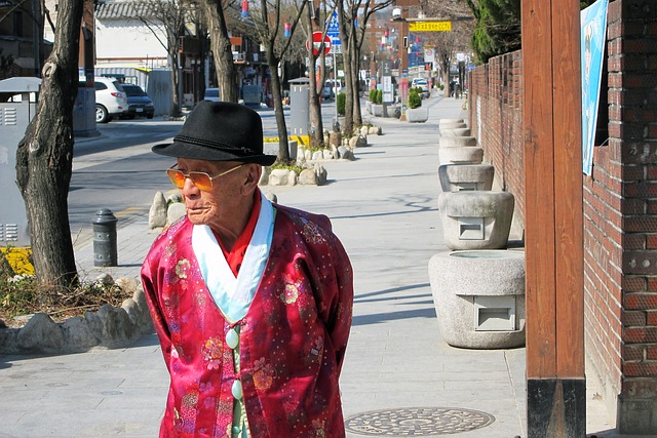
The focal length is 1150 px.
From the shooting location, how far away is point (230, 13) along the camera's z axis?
213 ft

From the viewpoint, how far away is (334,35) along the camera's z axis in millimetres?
33719

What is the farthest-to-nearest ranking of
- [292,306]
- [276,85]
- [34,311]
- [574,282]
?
1. [276,85]
2. [34,311]
3. [574,282]
4. [292,306]

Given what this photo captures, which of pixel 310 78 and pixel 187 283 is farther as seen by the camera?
pixel 310 78

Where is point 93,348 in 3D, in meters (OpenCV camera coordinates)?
(-1.65, 0.91, 8.09)

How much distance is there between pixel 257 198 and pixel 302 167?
1837cm

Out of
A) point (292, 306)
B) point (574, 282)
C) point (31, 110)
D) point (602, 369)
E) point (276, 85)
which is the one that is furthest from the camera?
point (276, 85)

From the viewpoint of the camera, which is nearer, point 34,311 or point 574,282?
point 574,282

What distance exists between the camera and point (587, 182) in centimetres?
741

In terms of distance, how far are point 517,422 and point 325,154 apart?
2080cm

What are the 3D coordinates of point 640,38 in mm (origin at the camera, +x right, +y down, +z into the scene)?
(1549, -898, 5727)

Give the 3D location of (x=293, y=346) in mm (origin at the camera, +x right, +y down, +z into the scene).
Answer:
(-97, 347, 3141)

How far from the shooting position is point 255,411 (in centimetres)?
310

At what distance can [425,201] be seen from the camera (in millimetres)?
17688

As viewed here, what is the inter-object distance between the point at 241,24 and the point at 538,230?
54771 millimetres

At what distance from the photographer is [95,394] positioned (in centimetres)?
695

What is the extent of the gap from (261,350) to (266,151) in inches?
865

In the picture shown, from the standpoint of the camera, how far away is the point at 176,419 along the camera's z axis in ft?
10.4

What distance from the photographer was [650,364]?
227 inches

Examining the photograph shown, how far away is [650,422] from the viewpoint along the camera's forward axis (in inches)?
226

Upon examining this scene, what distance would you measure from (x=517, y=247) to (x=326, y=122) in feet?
125

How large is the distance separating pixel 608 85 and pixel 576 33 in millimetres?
1535

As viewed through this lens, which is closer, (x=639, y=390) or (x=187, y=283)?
(x=187, y=283)
